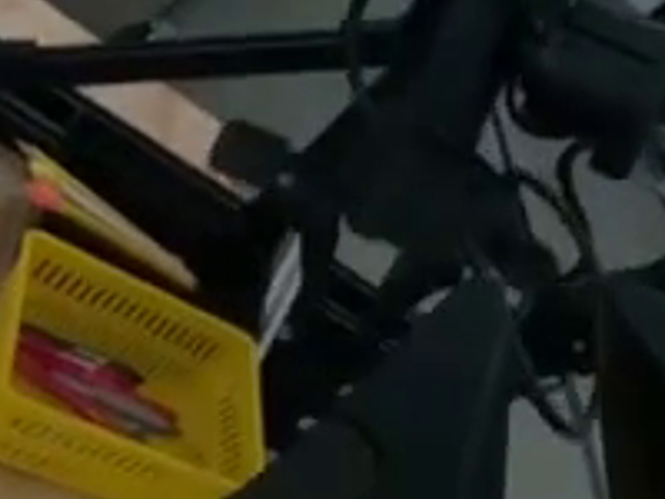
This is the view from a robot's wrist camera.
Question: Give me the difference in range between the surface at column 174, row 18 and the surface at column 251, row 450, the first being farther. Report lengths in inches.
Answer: 78.6in

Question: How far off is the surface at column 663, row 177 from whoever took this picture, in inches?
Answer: 203.6in

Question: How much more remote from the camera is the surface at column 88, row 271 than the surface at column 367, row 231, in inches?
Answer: 3.7in

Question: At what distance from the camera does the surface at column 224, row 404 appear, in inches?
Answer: 25.3in

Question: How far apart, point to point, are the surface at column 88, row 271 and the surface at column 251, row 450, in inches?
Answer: 5.2in

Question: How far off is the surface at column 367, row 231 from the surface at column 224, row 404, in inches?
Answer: 6.9in

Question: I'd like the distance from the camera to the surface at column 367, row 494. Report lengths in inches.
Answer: 2.6in

